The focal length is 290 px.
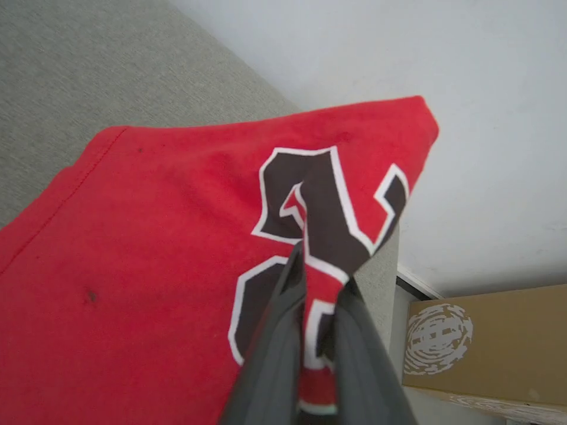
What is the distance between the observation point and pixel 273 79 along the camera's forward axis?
499 mm

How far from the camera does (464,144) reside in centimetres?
46.6

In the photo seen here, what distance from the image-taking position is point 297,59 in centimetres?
45.6

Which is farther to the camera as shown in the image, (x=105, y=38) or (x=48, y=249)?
(x=105, y=38)

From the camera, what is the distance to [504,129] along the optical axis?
41.9 centimetres

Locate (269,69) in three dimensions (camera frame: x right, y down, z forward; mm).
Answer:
(-24, -237, 488)

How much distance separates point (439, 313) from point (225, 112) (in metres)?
0.737

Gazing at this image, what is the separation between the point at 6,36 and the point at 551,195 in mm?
744

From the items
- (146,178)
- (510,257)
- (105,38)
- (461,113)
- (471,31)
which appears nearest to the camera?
(146,178)

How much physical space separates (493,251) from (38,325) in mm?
814

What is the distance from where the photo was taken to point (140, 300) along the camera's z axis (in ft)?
0.578

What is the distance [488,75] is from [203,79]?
1.217 ft

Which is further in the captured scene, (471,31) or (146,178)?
(471,31)

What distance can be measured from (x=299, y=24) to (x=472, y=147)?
342mm

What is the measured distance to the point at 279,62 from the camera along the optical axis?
471 mm

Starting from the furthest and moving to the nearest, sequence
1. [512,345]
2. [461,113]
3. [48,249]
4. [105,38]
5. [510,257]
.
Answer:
[510,257] → [512,345] → [461,113] → [105,38] → [48,249]

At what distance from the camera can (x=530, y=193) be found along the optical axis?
49.3 centimetres

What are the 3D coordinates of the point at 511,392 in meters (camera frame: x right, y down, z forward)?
(0.453, 0.363, 0.523)

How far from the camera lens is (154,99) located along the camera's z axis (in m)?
0.262

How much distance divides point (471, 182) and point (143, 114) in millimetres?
547

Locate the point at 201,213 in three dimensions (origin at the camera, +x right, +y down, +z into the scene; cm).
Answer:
(-5.3, 0.1, 19.8)

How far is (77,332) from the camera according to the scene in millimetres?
167

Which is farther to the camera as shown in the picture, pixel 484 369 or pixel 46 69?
pixel 484 369
